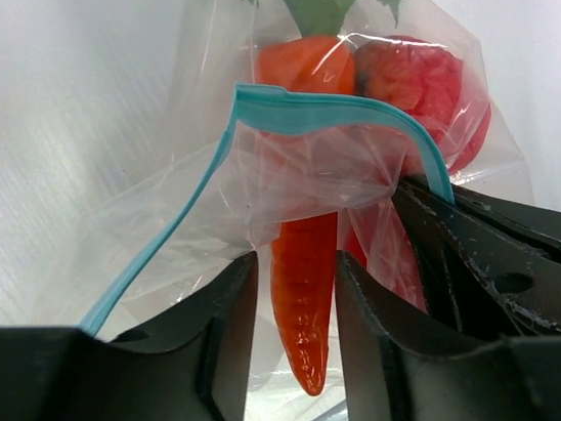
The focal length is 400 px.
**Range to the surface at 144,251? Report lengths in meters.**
Roughly 0.185 meters

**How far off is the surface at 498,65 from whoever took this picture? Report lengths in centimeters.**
Roughly 22.5 centimeters

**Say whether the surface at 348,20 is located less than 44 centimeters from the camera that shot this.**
Yes

